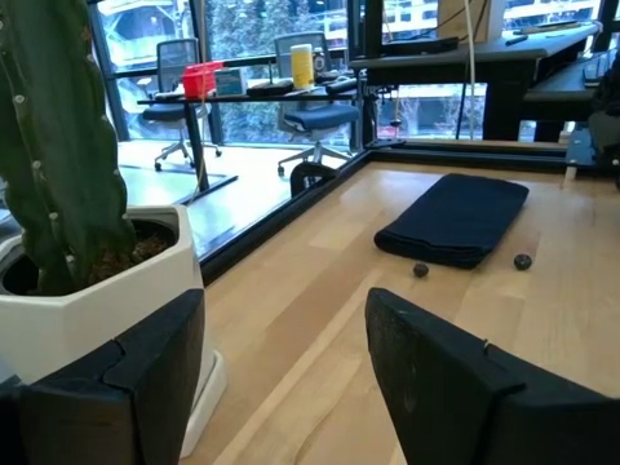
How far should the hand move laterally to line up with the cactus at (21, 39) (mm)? Maybe 117 mm left.
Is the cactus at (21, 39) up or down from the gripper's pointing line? Move up.
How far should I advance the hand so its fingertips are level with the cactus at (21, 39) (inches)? 4.5 in ahead.
